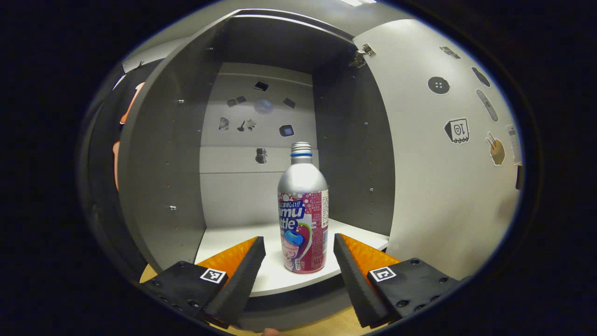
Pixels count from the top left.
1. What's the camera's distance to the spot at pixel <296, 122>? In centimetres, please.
That's 46.0 centimetres.
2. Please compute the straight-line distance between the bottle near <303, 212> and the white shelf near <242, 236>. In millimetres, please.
~229 millimetres
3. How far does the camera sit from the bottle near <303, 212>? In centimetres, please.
About 16.4 centimetres from the camera.
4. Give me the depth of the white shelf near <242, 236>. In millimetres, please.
302 millimetres.
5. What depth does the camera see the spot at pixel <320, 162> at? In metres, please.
Its depth is about 0.469 metres.
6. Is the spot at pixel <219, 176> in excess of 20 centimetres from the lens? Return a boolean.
True
